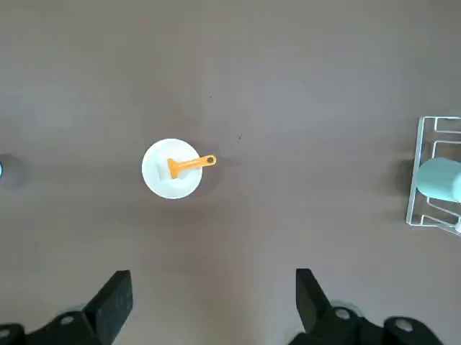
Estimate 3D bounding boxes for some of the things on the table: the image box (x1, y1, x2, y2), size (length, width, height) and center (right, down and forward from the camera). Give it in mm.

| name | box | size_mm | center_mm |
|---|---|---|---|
| white plate | [142, 139, 202, 199] | [119, 112, 37] | [-118, -9, 573] |

